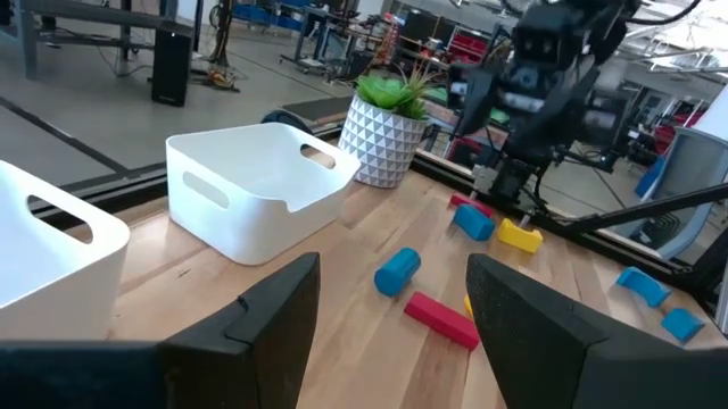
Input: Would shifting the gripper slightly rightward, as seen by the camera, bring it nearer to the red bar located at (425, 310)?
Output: yes
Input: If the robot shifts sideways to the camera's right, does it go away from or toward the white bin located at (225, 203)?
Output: away from
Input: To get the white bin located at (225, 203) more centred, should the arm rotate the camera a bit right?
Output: no
